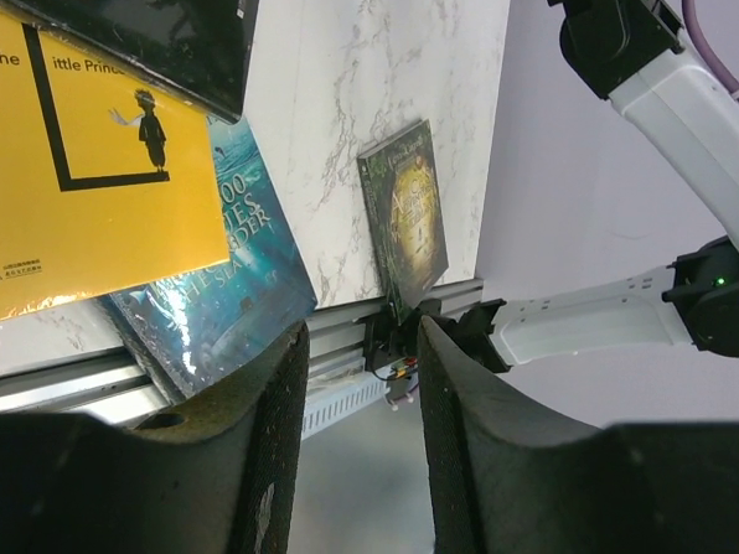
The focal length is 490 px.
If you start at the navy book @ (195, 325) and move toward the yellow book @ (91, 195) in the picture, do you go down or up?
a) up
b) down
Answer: a)
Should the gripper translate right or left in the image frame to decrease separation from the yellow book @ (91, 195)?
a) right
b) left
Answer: b)
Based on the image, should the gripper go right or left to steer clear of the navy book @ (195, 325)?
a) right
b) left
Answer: a)
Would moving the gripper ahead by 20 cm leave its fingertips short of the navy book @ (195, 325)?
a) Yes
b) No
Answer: b)
